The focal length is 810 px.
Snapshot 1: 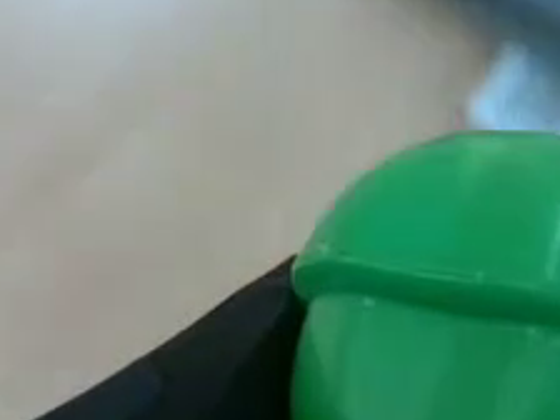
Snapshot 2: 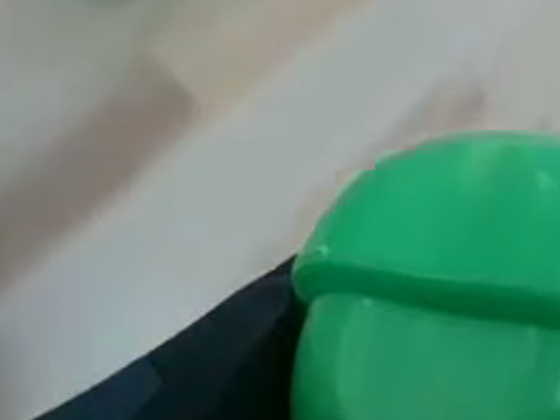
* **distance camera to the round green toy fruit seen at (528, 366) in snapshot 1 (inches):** 2.6
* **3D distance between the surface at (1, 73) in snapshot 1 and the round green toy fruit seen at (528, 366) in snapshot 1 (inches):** 5.2
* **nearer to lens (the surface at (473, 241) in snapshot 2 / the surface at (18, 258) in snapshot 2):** surface at (473, 241) in snapshot 2
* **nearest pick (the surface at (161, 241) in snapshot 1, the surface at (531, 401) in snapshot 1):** surface at (531, 401) in snapshot 1
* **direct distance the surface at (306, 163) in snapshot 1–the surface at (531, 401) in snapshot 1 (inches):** 4.3
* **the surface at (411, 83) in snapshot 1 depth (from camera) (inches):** 6.6
